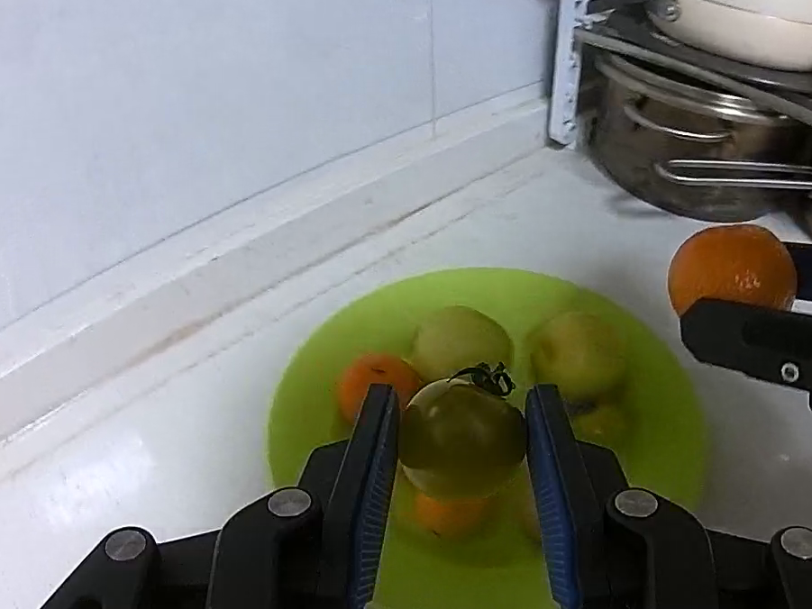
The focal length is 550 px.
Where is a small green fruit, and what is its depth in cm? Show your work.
Pixel: (580, 352)
Endpoints: (531, 356), (626, 356)
Apparent size = 626 - 531 = 95 px
Actual size ≈ 4.9 cm
Distance = focal length × actual size / apparent size = 550 × 4.9 / 95 = 28.4 cm
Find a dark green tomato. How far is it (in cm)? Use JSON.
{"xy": [460, 437], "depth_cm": 11.1}
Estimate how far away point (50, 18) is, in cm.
19.9
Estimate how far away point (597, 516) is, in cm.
7.8
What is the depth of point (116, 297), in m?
0.291
